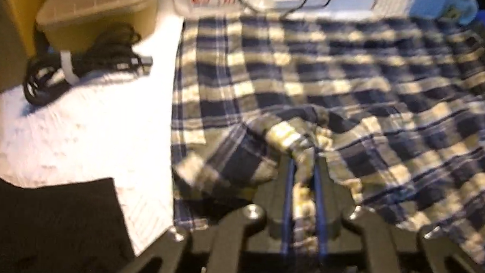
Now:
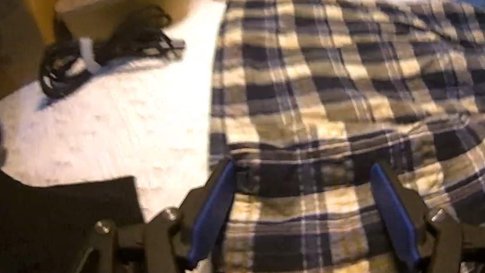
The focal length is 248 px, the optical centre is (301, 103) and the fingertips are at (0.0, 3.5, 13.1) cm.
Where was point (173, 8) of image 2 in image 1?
[142, 26]
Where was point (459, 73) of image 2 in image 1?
[388, 91]
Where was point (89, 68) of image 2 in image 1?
[68, 79]
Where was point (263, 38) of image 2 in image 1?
[214, 58]
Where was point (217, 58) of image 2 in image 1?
[176, 78]
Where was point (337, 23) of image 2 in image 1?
[278, 44]
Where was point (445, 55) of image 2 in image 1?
[376, 75]
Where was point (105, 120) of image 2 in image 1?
[84, 128]
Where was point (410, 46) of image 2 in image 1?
[341, 67]
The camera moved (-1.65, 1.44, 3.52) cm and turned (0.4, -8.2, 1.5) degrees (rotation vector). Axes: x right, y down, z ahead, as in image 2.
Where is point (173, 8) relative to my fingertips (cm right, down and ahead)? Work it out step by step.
Match in image 1: (142, 26)
Lens distortion: large, but it mostly cancels out here
Without the rotation = (142, 26) rotated by (-0.4, 8.2, -1.5) degrees = (187, 37)
Disparity in y = 37 − 8 = 29 px
Pixels from centre = 37 − 103 = -66 px
Depth = (focal length × move down − pixels from centre × move ahead) ÷ disparity = (248 × 1.44 − (-66) × 3.52) ÷ 29 = (357.12 − (-232.32)) ÷ 29 = 589.44 ÷ 29 = 20.3 cm
Right of the camera ≈ -12.3 cm
Down from the camera ≈ -9.1 cm
From the fingertips = (right, down, depth) − fingertips = (-12.3, -9.1, 20.3) − (0.0, 3.5, 13.1) = (-12.3, -12.6, 7.2) cm
If I closed now, would that point be between the fingertips? no
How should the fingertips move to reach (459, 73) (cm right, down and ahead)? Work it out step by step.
Match in image 1: (388, 91)
Lens distortion: too large to triangulate
Depth ≈ 18.3 cm
Right of the camera ≈ 13.7 cm
Down from the camera ≈ -2.6 cm
From the fingertips = (right, down, depth) − fingertips = (13.7, -2.6, 18.3) − (0.0, 3.5, 13.1) = (13.7, -6.1, 5.2) cm
If I closed now, would that point be between the fingertips? no
